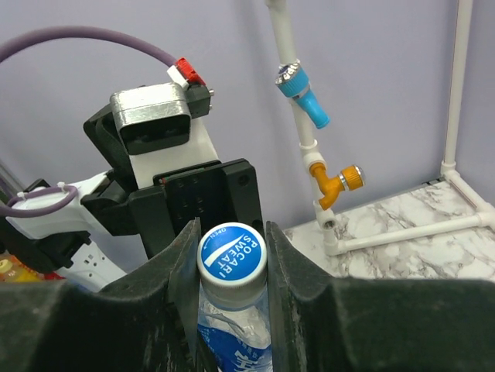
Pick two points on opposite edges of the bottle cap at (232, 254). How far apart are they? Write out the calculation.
Physical span ≈ 3.4 cm
Endpoints: (232, 222), (232, 309)
Span in the image = 309 - 222 = 87 px
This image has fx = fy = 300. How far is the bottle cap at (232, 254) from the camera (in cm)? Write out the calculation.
Depth = focal length * physical span / span in the image = 300 * 3.4 / 87 = 11.7 cm
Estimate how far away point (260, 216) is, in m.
0.210
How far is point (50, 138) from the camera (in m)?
0.648
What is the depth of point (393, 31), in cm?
62.2
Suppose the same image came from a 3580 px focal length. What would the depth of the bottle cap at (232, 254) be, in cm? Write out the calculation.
Depth = focal length * physical span / span in the image = 3580 * 3.4 / 87 = 139.9 cm
